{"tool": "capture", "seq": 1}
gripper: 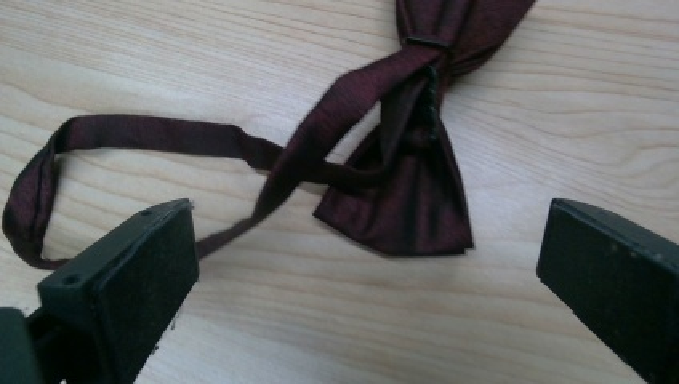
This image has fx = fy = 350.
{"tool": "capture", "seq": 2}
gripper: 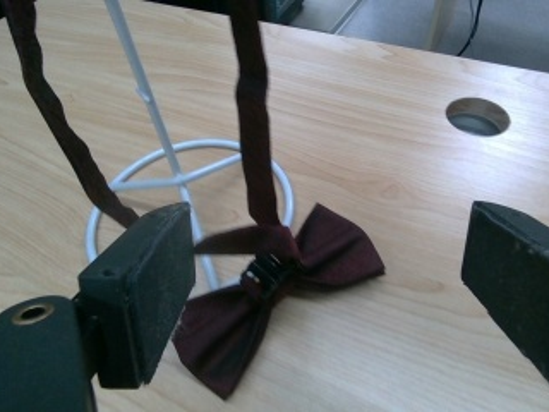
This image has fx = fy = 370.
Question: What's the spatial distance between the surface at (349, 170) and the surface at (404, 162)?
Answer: 1.6 in

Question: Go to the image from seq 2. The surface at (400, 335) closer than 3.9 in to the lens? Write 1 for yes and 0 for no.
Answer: 0

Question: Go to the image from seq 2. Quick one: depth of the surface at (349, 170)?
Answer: 10.4 in

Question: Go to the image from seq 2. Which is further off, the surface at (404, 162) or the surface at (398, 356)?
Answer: the surface at (404, 162)

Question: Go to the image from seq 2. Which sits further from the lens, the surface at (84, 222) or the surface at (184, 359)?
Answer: the surface at (84, 222)

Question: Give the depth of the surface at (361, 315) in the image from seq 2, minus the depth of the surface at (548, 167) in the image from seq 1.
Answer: 2.6 in

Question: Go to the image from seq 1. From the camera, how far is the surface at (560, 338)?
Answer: 5.1 in

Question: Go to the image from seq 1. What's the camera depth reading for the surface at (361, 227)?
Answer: 5.2 in

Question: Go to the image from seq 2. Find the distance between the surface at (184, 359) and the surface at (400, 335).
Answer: 4.3 in

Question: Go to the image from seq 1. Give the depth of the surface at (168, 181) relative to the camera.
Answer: 5.7 in

